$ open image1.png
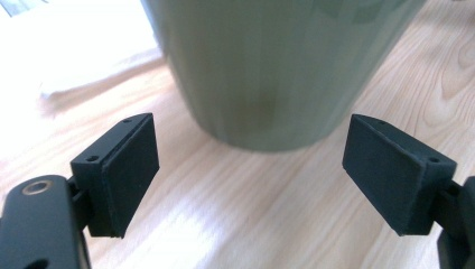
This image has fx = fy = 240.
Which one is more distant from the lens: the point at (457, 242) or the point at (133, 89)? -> The point at (133, 89) lies farther out.
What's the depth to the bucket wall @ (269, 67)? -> Roughly 12 cm.
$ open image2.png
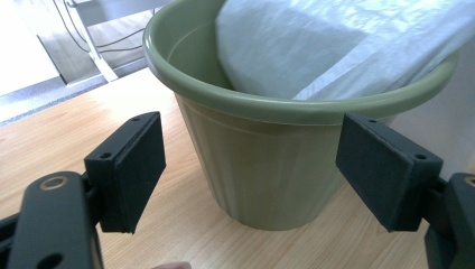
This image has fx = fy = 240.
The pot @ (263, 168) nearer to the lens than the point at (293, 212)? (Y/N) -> Y
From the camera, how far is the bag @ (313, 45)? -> The bag @ (313, 45) sits about 19 cm away.
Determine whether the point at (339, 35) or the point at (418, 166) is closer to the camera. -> Should be the point at (418, 166).
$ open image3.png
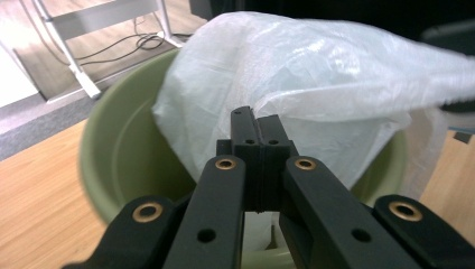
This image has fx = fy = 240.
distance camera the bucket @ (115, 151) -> Roughly 18 cm.
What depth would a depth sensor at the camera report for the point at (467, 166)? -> Roughly 37 cm.
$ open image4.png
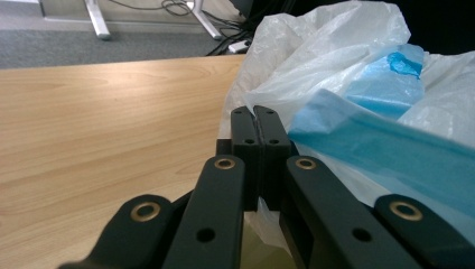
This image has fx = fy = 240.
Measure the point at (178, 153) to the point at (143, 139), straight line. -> That's roughly 5 cm.
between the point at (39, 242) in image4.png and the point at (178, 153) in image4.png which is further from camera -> It's the point at (178, 153) in image4.png.
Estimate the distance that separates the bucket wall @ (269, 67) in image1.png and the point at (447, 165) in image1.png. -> That's roughly 8 cm.
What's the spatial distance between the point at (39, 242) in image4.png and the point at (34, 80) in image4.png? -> roughly 21 cm
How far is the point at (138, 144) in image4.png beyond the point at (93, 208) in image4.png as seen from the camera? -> Around 6 cm, I think.
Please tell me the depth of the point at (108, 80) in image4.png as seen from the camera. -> It's 34 cm away.
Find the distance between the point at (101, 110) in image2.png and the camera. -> The camera is 42 cm from the point at (101, 110) in image2.png.
